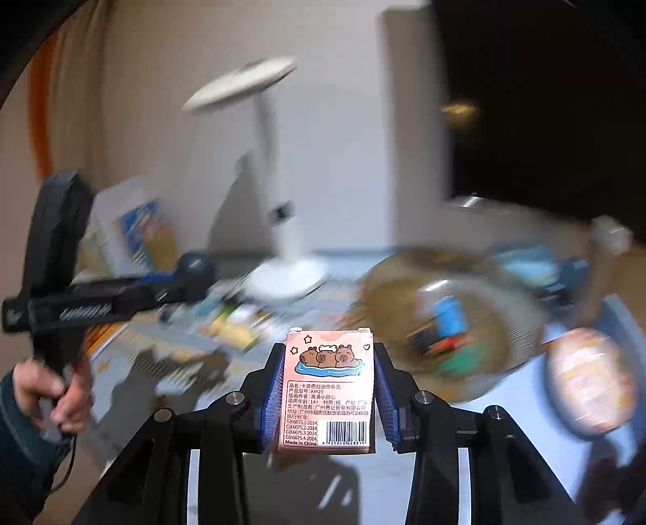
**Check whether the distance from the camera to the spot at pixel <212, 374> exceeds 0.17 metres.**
Yes

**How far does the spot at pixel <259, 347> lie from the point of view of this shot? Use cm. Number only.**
35.1

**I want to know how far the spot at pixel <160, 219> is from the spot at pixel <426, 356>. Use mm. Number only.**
703

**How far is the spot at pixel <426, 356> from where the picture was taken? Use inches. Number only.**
11.6

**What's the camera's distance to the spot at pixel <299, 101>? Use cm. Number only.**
38.9

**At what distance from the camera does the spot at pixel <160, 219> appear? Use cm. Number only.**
56.5

